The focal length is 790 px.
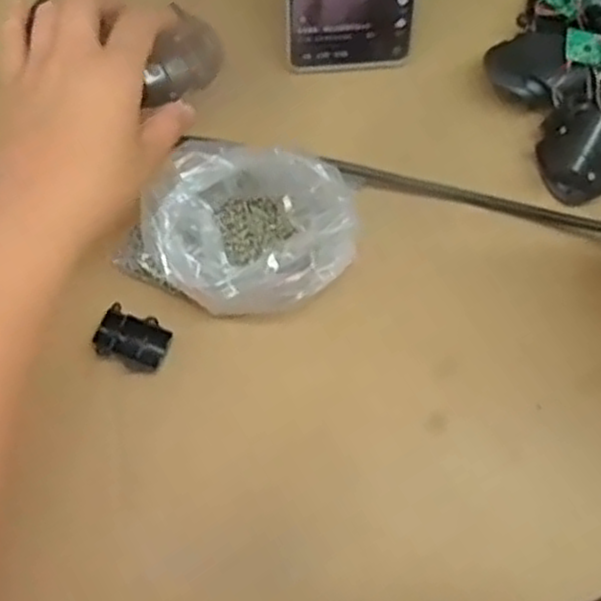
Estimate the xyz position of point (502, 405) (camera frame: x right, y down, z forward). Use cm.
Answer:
(11.5, 5.9, 47.1)

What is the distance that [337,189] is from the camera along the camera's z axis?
0.41 meters

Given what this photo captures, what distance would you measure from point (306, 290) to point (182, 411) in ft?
0.35

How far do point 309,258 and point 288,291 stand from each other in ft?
0.07

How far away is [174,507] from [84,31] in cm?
25.4

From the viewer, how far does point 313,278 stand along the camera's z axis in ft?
1.37

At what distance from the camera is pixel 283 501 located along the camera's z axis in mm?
461

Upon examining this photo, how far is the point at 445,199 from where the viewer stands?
465mm

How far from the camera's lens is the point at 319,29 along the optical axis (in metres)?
0.46

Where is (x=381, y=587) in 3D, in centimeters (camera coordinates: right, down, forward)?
(4.3, 15.6, 45.3)

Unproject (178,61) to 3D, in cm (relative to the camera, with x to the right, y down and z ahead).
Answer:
(-6.9, -13.5, 43.0)

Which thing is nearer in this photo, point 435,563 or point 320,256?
point 320,256

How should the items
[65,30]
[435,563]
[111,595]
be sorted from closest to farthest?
[65,30]
[111,595]
[435,563]

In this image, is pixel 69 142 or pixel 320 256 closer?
pixel 69 142

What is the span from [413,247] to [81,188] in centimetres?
20.5

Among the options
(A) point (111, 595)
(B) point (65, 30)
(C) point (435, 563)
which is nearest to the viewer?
(B) point (65, 30)

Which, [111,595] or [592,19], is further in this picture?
[592,19]

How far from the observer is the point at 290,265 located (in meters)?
0.41

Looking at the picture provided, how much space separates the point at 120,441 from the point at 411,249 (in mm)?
201

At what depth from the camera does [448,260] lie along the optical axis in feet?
1.55

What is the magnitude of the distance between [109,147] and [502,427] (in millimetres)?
273

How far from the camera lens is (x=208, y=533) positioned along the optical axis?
1.445 feet

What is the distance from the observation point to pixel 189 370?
18.14 inches
